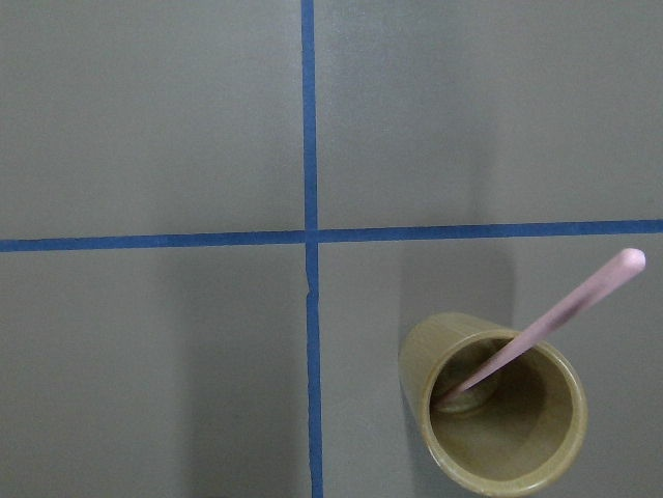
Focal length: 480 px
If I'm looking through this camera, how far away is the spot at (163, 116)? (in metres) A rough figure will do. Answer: 0.39 metres
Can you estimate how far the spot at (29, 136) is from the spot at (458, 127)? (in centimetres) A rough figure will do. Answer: 35 centimetres
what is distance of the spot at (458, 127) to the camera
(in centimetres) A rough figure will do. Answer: 37 centimetres
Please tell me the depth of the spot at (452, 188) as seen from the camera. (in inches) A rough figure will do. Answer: 15 inches
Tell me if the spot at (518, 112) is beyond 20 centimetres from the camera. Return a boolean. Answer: True
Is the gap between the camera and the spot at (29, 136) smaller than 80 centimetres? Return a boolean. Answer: True
